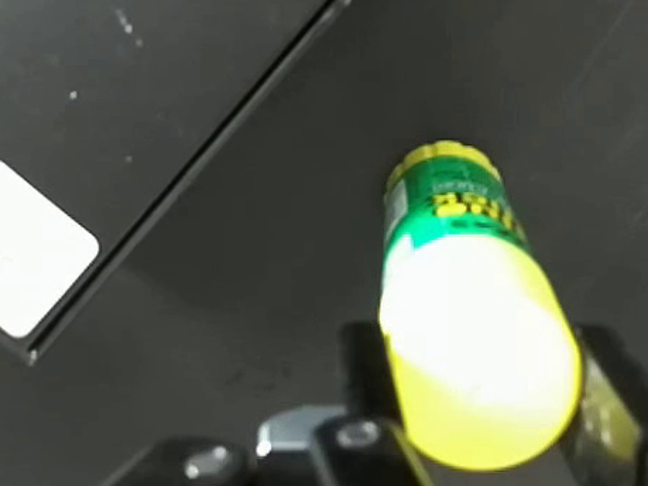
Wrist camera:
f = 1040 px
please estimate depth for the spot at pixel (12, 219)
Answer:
about 7.4 in
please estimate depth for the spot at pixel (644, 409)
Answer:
about 5.5 in
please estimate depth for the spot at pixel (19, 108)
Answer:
about 7.2 in
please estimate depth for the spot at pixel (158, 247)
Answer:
about 10.7 in
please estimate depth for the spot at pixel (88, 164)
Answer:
about 7.3 in
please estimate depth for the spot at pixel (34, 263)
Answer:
about 7.5 in
